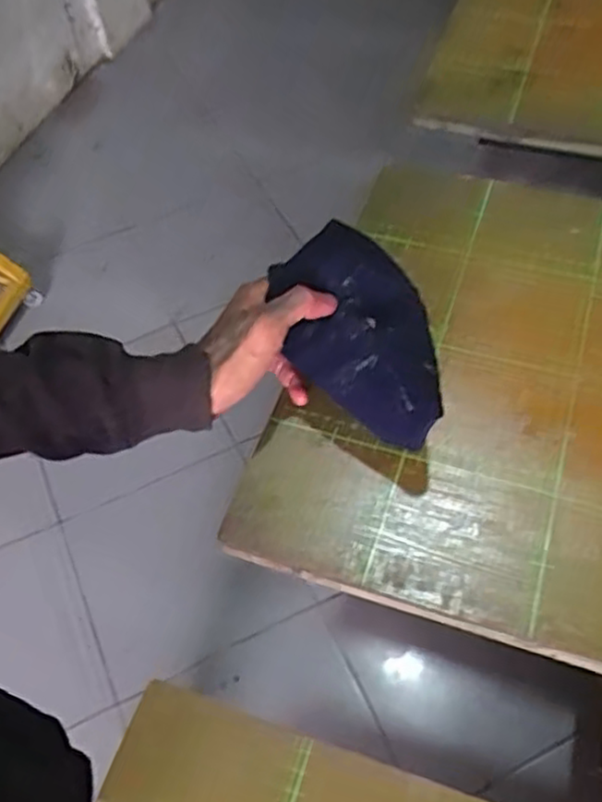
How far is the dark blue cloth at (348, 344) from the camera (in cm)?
49.3
